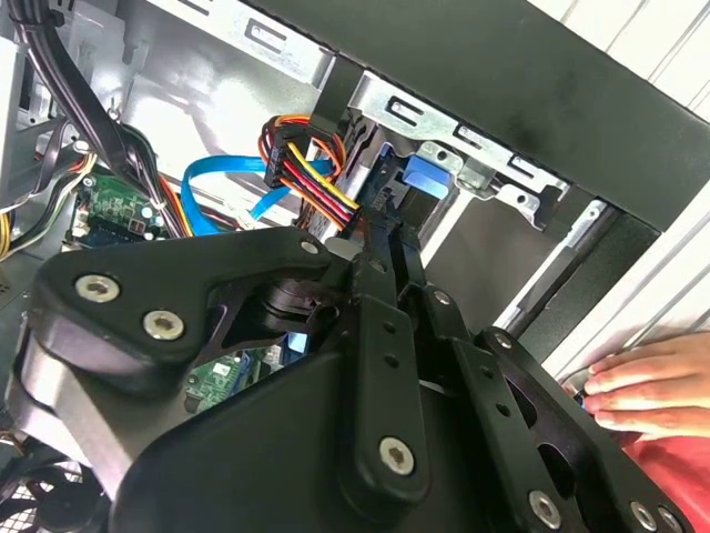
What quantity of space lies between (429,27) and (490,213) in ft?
0.529

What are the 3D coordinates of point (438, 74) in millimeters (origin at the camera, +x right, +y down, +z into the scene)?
(26, -56, 131)

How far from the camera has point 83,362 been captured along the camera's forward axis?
0.068 m

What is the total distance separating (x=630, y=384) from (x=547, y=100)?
350mm

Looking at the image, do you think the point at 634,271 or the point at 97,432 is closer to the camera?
the point at 97,432

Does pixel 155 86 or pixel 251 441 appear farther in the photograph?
pixel 155 86

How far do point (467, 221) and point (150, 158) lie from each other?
0.201 meters

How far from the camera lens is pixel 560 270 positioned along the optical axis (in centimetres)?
17.0

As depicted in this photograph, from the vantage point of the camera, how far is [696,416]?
1.160ft

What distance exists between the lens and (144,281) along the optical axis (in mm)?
78

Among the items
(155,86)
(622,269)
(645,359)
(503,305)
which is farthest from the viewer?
(645,359)

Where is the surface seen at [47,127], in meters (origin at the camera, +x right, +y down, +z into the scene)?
(-0.159, -0.071, 0.226)

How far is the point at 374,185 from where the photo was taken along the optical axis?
0.173 meters

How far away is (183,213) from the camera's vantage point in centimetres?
26.0

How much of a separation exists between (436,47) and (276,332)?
9.3 centimetres

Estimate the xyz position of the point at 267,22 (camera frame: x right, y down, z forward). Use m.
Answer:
(-0.025, -0.070, 0.127)

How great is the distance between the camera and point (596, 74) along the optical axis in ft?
0.435

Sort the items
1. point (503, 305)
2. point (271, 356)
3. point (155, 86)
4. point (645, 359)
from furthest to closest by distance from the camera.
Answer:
point (645, 359) > point (271, 356) > point (155, 86) > point (503, 305)

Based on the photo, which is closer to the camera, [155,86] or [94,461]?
[94,461]

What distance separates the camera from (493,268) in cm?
23.8

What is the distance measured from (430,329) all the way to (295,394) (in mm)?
49

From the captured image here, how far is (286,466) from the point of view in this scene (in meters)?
0.064

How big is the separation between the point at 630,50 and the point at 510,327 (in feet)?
0.784
